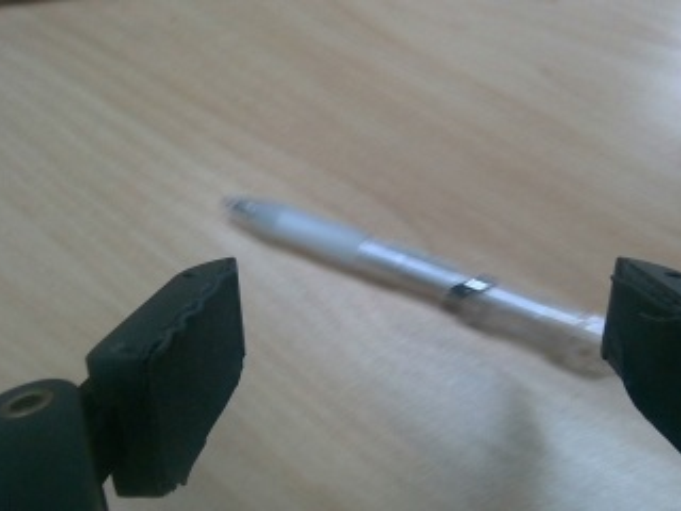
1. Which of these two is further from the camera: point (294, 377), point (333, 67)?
point (333, 67)
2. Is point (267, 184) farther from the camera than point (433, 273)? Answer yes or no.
Yes.
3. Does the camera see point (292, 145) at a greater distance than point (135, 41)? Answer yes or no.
No.
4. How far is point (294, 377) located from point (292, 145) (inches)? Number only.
3.6
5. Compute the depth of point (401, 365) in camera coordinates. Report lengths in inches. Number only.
5.3
